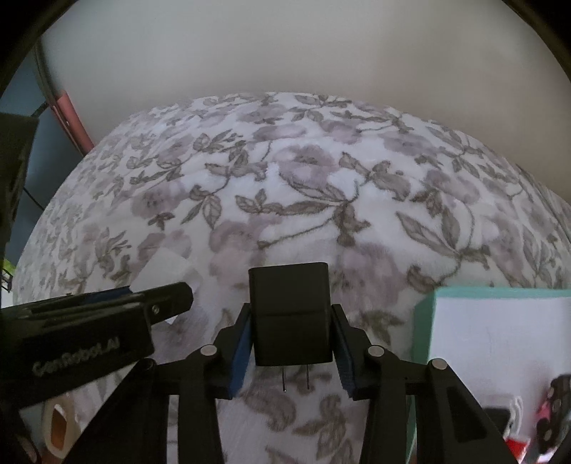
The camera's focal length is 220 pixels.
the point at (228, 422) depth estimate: 10.2 cm
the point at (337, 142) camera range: 21.4 cm
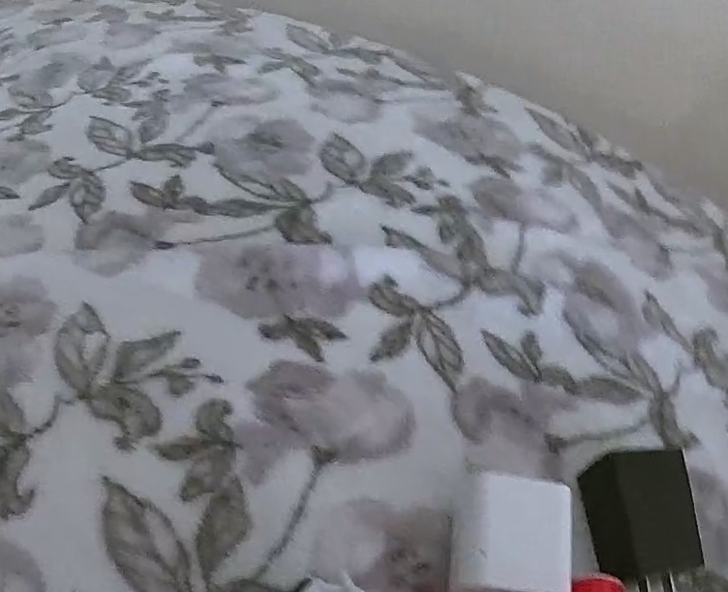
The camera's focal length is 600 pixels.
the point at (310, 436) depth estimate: 22.2 cm
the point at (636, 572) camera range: 18.1 cm
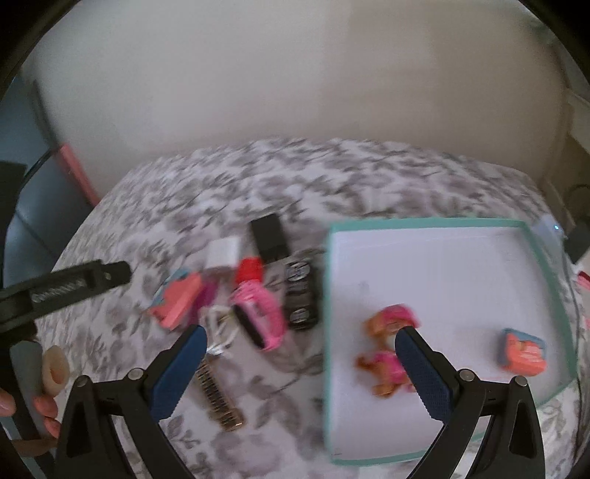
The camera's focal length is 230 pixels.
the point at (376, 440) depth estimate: 13.3 cm
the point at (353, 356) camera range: 18.2 cm
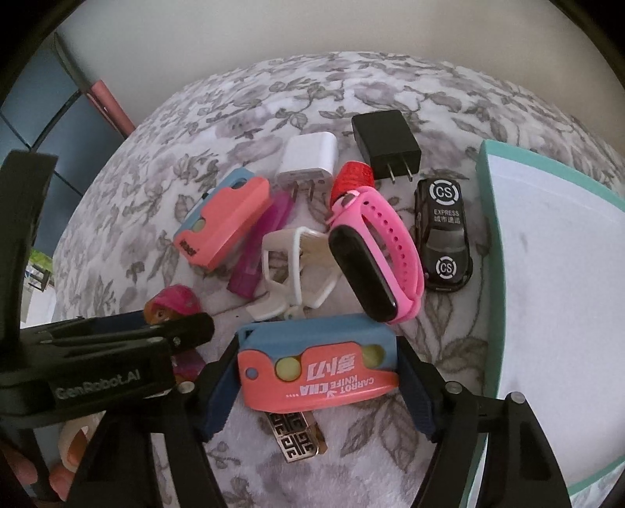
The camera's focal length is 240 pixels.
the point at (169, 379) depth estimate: 7.1 cm
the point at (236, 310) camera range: 14.7 cm
